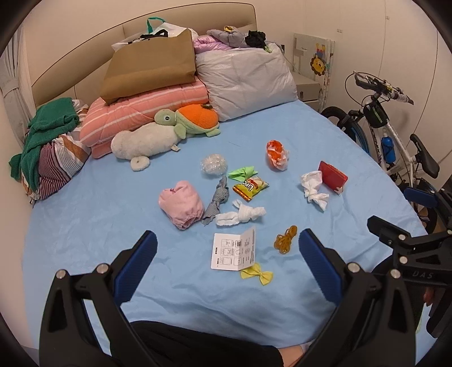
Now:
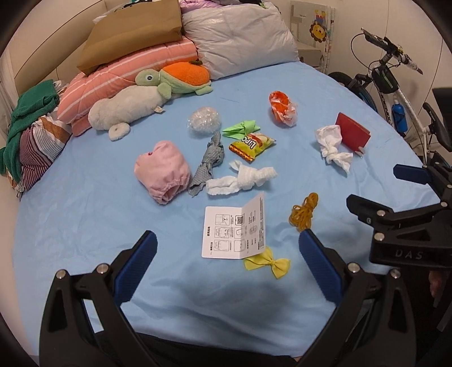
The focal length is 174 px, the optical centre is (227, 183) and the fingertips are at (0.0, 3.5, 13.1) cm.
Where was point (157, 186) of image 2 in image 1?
[180, 217]
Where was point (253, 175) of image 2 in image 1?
[249, 212]
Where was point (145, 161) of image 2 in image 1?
[170, 198]
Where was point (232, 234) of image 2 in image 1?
[233, 253]
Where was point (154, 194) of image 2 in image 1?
[177, 222]
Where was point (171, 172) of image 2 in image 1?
[191, 208]
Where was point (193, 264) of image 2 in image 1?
[204, 273]
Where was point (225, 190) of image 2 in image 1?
[229, 222]
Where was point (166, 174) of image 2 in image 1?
[187, 209]
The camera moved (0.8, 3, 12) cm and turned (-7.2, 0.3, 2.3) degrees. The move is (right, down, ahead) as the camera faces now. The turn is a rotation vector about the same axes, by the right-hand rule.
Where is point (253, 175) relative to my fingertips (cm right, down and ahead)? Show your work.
Same point in image 1: (249, 212)
Lens distortion: too large to triangulate
Estimated depth ≈ 29.3 cm
Right of the camera = (x - centre x) × depth / focal length = (253 - 227) × 29.3 / 174 = 4.4 cm
Down from the camera = (y - centre y) × depth / focal length = (175 - 183) × 29.3 / 174 = -1.3 cm
Offset = (right, down, depth) - fingertips = (4.4, -1.3, 29.3) - (0.0, 3.5, 13.1) = (4.4, -4.8, 16.2) cm
Between the fingers? no
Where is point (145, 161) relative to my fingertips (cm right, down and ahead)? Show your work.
Same point in image 1: (170, 198)
Lens distortion: too large to triangulate
Estimated depth ≈ 29.1 cm
Right of the camera ≈ -15.0 cm
Down from the camera ≈ -3.9 cm
Offset = (right, down, depth) - fingertips = (-15.0, -3.9, 29.1) - (0.0, 3.5, 13.1) = (-15.0, -7.4, 16.0) cm
Between the fingers? no
